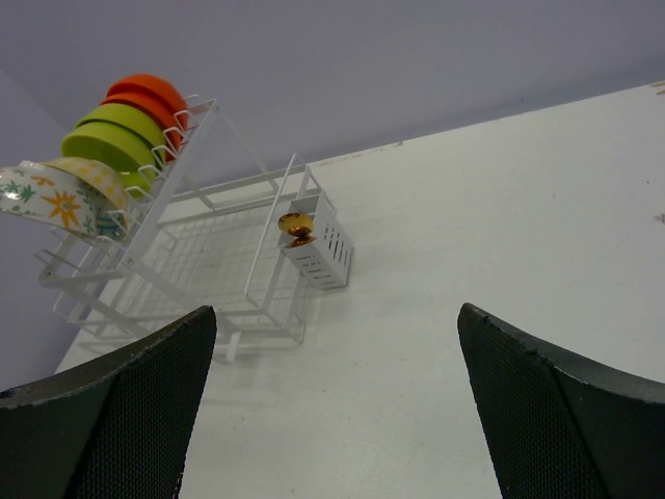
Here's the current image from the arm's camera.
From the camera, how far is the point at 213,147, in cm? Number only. 88.6
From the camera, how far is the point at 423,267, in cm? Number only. 56.6
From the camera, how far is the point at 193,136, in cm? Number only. 54.6
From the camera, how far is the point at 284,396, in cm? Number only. 53.6
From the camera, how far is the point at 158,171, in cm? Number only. 52.5
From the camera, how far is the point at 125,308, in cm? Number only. 81.3
